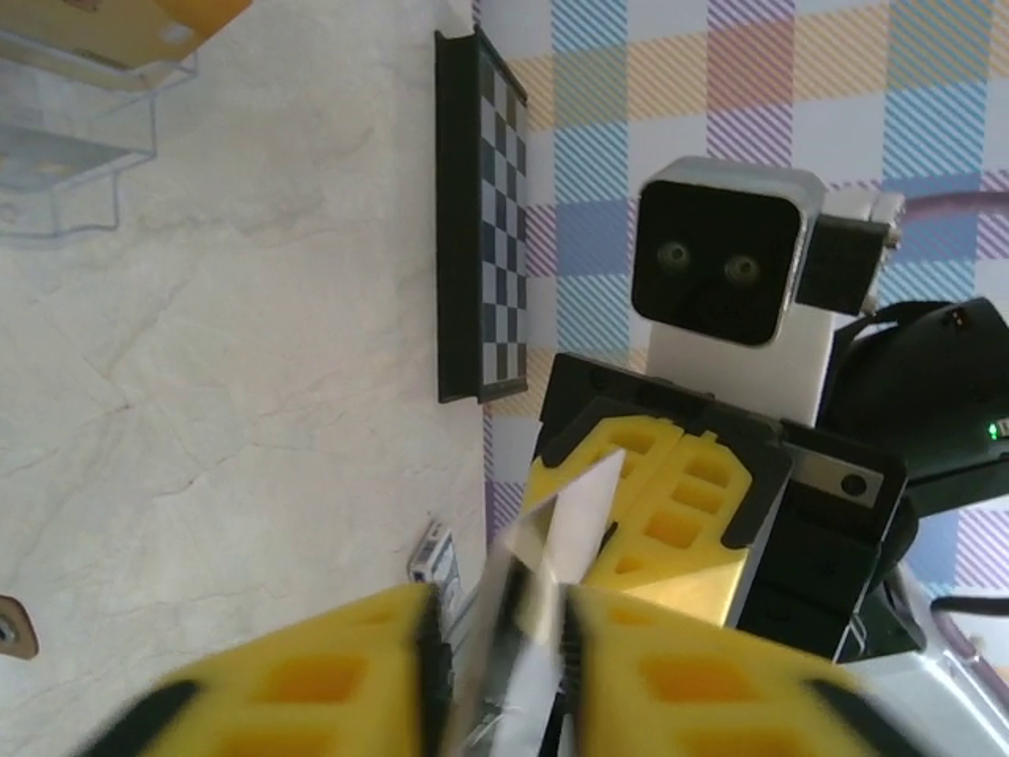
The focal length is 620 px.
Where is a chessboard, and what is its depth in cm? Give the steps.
Pixel: (497, 237)
Opposite edges: (481, 30), (481, 402)
Span in the image = 402 − 30 = 372 px
Physical span ≈ 35.6 cm
Distance = focal length × physical span ÷ span in the image = 620 × 35.6 ÷ 372 = 59.3 cm
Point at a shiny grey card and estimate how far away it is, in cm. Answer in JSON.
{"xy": [555, 544], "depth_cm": 10.1}
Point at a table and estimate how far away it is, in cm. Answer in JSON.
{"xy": [237, 395], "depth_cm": 33.9}
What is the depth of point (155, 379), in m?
0.286
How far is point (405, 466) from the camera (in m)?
0.537
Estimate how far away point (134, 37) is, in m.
0.191
